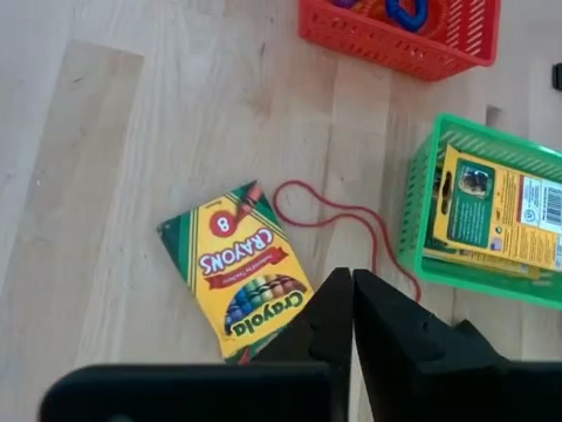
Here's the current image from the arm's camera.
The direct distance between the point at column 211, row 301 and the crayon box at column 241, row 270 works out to 2.7 centimetres.
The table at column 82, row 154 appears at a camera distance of 25.7 centimetres.
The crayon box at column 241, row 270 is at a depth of 25.0 centimetres.
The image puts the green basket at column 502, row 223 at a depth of 26.2 centimetres.
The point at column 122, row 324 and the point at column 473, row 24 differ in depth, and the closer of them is the point at column 122, row 324.
